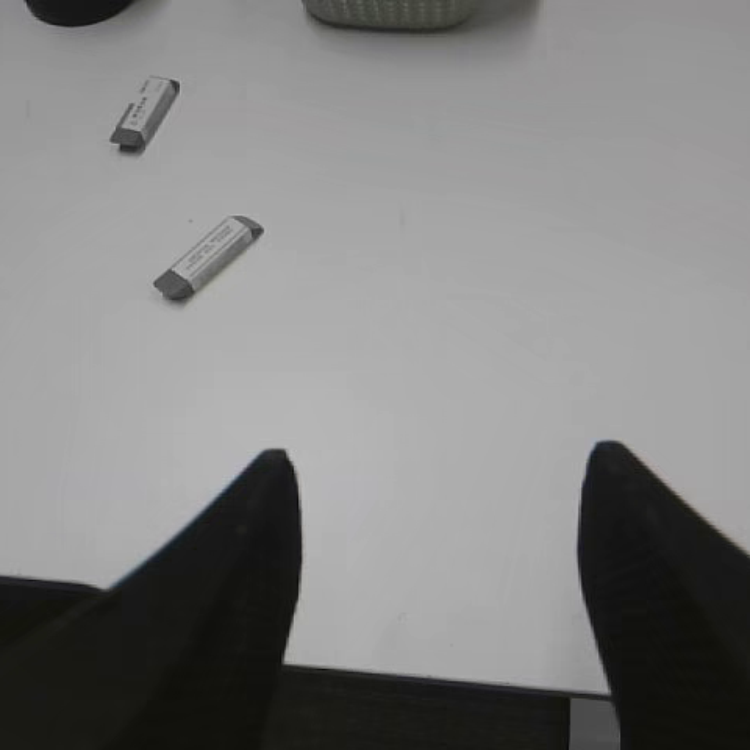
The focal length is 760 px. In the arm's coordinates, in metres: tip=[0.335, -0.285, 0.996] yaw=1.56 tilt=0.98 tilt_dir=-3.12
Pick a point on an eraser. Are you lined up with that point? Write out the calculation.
Eraser: at (236, 233)
Going straight down, the gripper lands at: (465, 699)
Offset right in the picture ≈ -0.114 m
Offset up in the picture ≈ 0.228 m
Picture right, in the arm's axes = (cos(yaw), sin(yaw)) = (cos(1.56), sin(1.56)) = (0.011, 1.000)
Picture up, in the arm's axes = (-sin(yaw), cos(yaw)) = (-1.000, 0.011)
Move = offset right · picture right + offset up · picture up = -0.114 · (0.011, 1.000) + 0.228 · (-1.000, 0.011) = (-0.229, -0.111) m
Target = tip + move = (0.335, -0.285) + (-0.229, -0.111) = (0.106, -0.396) m
Length of the move = √((-0.229)² + (-0.111)²) = 0.254 m
Lined up (within 0.02 m)? 0.254 ≥ 0.02, so no
